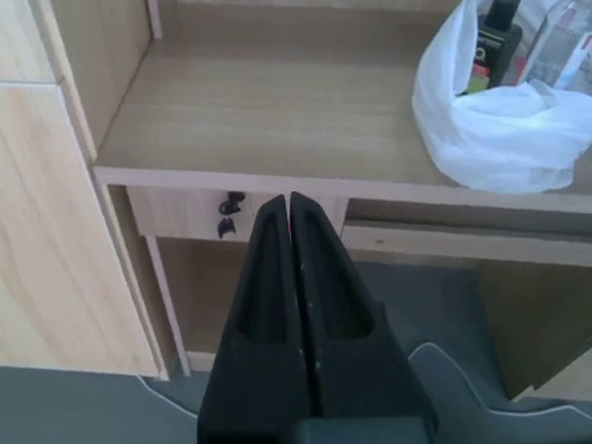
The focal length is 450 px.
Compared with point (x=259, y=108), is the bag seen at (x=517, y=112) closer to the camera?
Yes
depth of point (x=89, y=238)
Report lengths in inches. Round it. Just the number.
24
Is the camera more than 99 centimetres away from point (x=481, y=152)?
No
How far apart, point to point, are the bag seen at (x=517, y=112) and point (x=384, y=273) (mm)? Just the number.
777
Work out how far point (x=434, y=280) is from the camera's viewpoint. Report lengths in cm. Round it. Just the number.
125
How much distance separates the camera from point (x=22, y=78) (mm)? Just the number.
426
